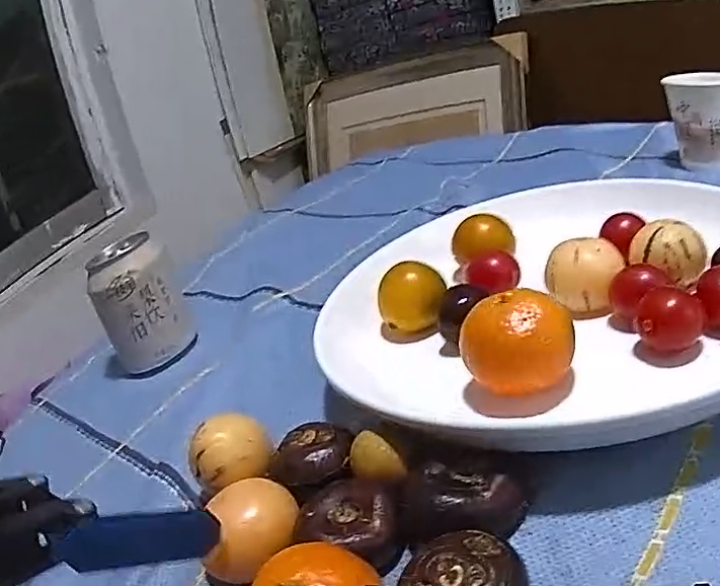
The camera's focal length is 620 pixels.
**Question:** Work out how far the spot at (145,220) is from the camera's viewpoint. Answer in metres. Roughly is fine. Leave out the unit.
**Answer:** 1.53

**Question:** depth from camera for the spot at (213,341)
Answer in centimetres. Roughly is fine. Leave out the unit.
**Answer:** 46

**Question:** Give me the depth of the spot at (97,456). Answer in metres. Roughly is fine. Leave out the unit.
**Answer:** 0.36

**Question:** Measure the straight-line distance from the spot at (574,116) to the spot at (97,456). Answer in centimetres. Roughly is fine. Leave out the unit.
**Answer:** 130

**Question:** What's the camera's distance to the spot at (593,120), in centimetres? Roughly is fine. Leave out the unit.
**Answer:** 134

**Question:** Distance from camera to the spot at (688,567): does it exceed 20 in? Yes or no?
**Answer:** no

